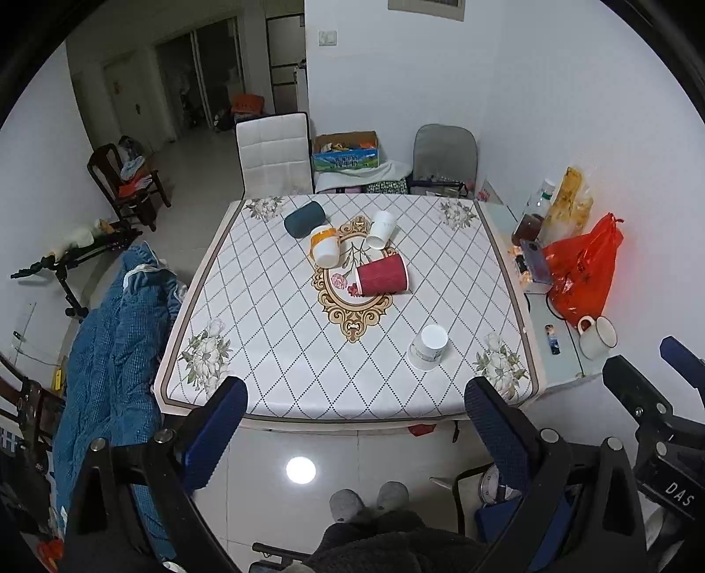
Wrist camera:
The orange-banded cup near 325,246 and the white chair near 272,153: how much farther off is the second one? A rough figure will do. 26 inches
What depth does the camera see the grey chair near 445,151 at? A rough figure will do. 53 inches
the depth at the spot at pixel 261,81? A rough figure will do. 112 inches
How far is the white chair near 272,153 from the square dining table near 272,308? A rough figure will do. 44 inches
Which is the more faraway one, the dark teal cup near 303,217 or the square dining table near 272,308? the dark teal cup
